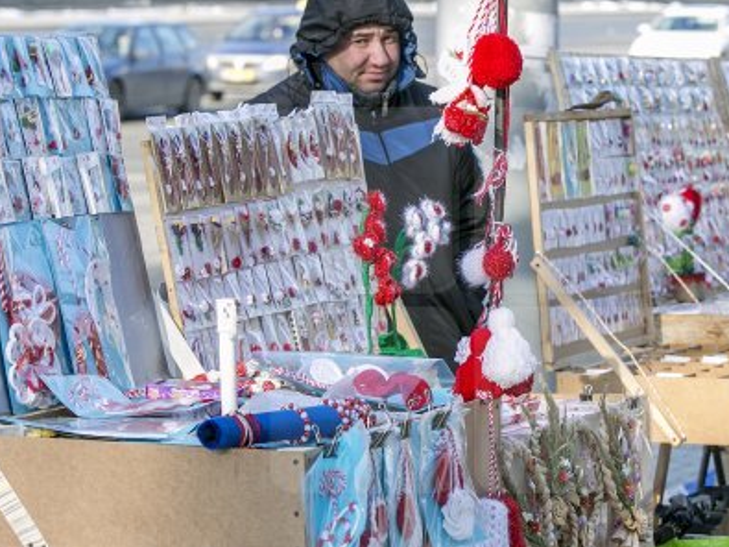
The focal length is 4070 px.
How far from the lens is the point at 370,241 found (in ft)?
30.9

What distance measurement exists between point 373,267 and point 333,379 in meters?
1.10

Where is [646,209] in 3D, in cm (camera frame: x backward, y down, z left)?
(-1300, -20, -90)

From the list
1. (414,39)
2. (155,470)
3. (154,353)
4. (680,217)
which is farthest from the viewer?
(680,217)

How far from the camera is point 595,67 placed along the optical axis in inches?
518

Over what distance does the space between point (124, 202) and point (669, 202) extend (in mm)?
4485

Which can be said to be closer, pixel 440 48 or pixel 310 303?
pixel 310 303

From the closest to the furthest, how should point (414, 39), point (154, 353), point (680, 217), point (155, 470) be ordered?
point (155, 470) → point (154, 353) → point (414, 39) → point (680, 217)

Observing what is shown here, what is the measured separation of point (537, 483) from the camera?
859cm

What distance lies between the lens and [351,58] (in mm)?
10240

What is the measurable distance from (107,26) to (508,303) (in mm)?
43330

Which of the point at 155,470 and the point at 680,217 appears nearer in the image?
the point at 155,470

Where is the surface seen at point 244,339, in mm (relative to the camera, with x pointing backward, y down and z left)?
(-8887, 143, 262)

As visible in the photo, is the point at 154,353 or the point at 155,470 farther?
the point at 154,353

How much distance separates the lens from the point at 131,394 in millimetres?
8103

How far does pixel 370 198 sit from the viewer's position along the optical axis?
9.72m

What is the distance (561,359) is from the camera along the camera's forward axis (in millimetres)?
11128

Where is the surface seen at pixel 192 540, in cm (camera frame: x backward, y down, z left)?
(-712, 47, 30)

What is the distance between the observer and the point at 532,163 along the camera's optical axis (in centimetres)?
1100

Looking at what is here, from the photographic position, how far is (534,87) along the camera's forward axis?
47.7 ft

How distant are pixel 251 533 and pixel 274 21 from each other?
180ft

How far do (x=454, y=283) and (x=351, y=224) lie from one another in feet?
2.54

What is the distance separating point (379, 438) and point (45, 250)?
3.40 feet
